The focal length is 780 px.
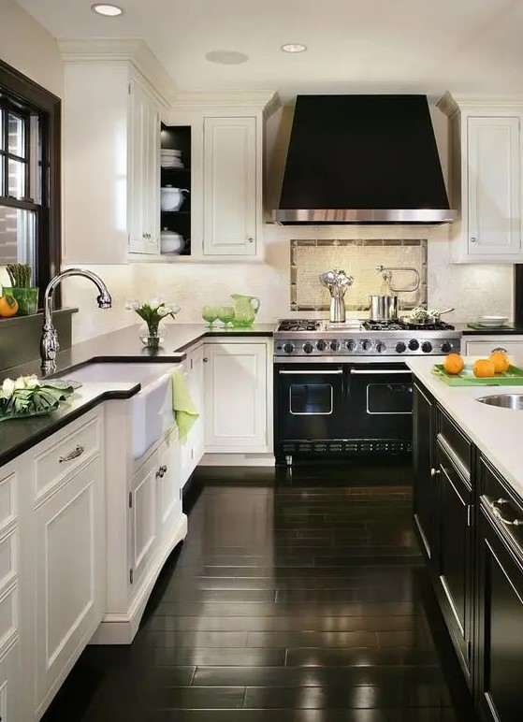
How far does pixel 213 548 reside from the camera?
376 centimetres

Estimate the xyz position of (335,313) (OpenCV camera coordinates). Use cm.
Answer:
(54, -35, 570)

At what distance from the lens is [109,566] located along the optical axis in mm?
2779

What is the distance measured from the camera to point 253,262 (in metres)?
5.62

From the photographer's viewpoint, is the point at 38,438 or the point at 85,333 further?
the point at 85,333

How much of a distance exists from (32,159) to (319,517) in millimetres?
2456

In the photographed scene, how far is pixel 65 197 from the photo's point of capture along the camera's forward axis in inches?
173

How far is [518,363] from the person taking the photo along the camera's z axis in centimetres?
518

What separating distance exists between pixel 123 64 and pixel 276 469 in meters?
2.73

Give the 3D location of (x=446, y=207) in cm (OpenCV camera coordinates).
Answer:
(129, -107, 542)

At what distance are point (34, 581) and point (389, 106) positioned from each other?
449 centimetres

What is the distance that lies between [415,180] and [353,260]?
78 centimetres

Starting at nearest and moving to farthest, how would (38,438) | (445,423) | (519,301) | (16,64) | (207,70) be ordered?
(38,438), (445,423), (16,64), (207,70), (519,301)

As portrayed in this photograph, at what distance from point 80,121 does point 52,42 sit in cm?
42

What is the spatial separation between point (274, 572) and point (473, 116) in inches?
143

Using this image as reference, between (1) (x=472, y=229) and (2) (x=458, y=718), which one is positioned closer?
(2) (x=458, y=718)

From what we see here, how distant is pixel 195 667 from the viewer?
2.60m

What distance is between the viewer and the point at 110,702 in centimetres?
238

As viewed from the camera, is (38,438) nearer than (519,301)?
Yes

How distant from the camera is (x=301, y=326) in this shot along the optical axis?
544cm

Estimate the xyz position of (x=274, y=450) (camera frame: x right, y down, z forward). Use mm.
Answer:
(90, 612, 5336)

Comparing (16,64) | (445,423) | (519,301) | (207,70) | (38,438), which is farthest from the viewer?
(519,301)

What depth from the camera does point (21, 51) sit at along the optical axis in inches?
149
